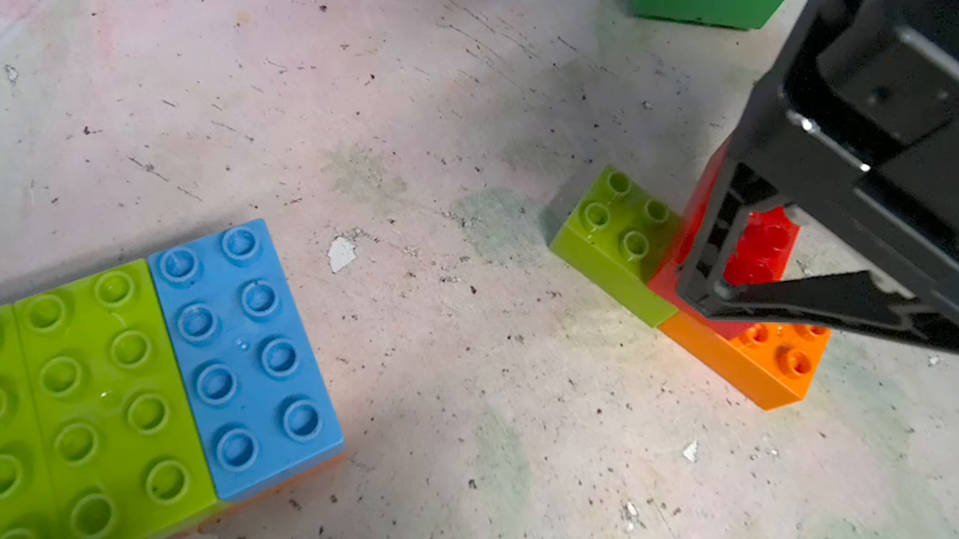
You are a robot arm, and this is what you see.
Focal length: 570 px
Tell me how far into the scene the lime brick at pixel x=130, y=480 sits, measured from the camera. About 5.2 in.
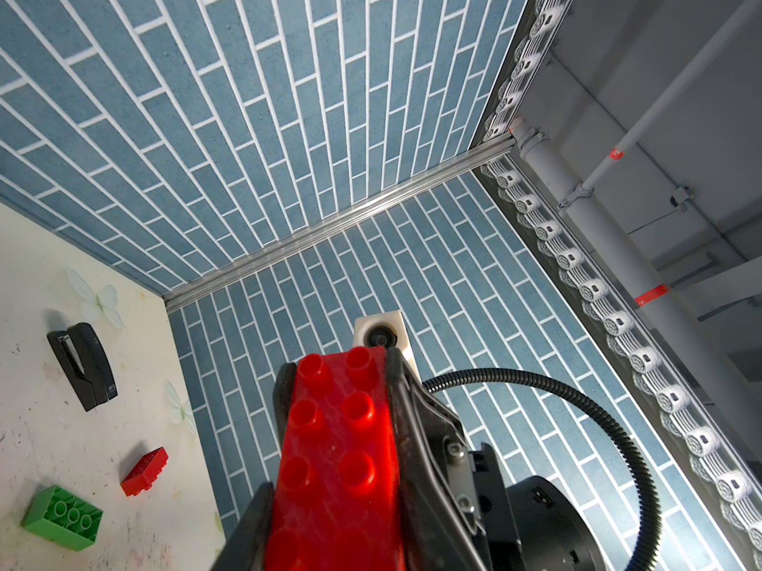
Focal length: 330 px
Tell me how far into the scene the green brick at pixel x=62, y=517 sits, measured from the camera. About 12.6 in.
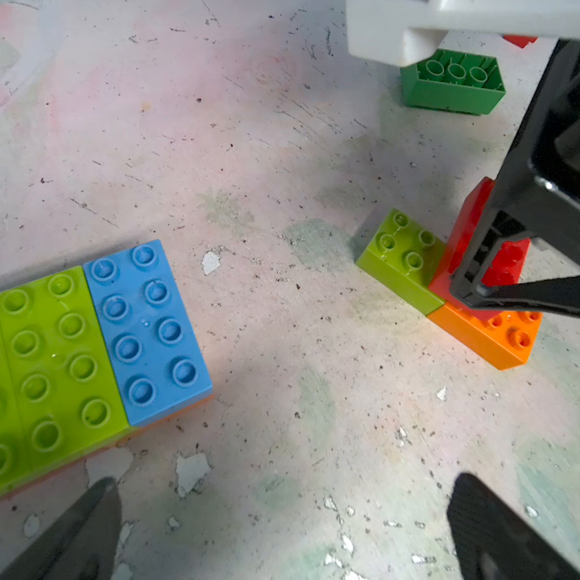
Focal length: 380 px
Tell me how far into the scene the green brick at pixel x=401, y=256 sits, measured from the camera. About 7.7 in.
